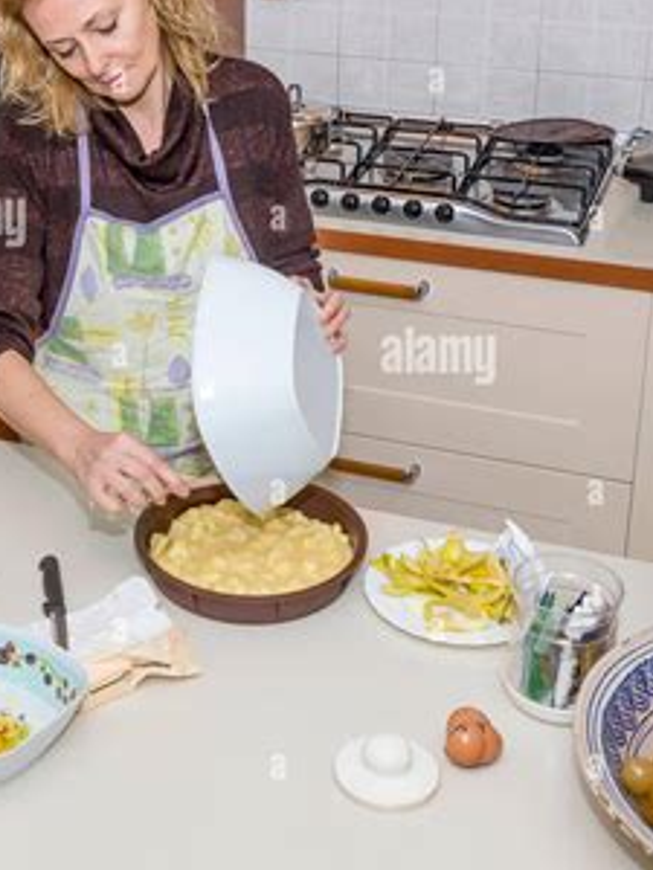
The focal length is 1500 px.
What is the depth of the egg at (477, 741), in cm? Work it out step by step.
Edges: (472, 706), (472, 769)
Real span parallel to the image plane ≈ 5.5 cm
Span in pixels = 769 - 706 = 63 px
Distance from the camera = focal length * real span / span in pixels = 1500 * 5.5 / 63 = 131.0 cm
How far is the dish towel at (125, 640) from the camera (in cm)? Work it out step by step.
Edges: (132, 575), (177, 680)
Real span parallel to the image plane ≈ 10.6 cm
Span in pixels = sqrt((177 - 132)^2 + (680 - 575)^2) = 114 px
Distance from the camera = focal length * real span / span in pixels = 1500 * 10.6 / 114 = 139.5 cm
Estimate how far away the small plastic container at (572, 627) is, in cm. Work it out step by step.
Edges: (581, 555), (546, 722)
Real span parallel to the image plane ≈ 15.5 cm
Span in pixels = sqrt((581 - 546)^2 + (722 - 555)^2) = 171 px
Distance from the camera = focal length * real span / span in pixels = 1500 * 15.5 / 171 = 136.0 cm
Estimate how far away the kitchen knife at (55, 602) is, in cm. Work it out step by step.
Edges: (47, 554), (60, 648)
Real span parallel to the image plane ≈ 9.2 cm
Span in pixels = sqrt((60 - 47)^2 + (648 - 554)^2) = 95 px
Distance from the camera = focal length * real span / span in pixels = 1500 * 9.2 / 95 = 145.3 cm
